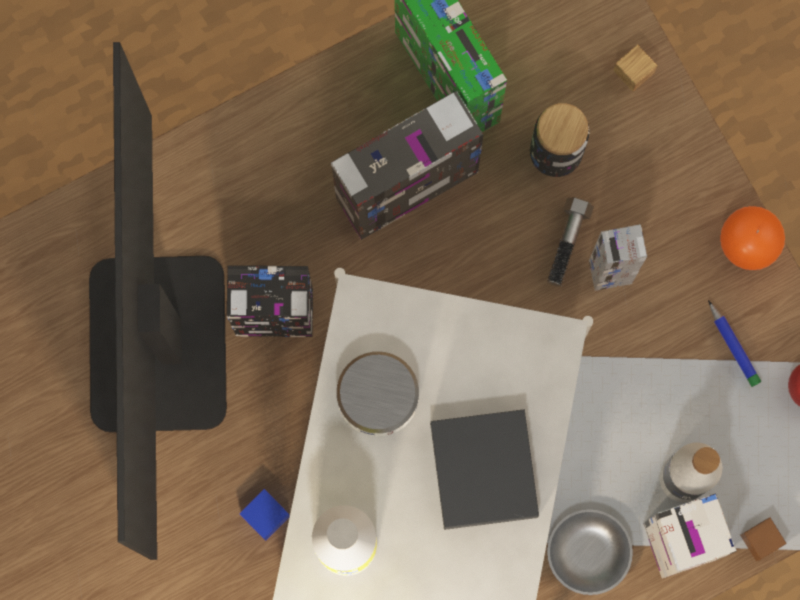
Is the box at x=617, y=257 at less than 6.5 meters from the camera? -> yes
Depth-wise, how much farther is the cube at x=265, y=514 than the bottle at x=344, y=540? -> It's 0.63 meters farther away.
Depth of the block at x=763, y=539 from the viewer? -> Around 2.91 meters.
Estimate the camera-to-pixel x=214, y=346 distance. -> That's 2.98 meters.
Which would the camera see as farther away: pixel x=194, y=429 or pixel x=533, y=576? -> Pixel x=194, y=429 is deeper.
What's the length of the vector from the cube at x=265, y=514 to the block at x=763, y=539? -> About 0.61 meters.
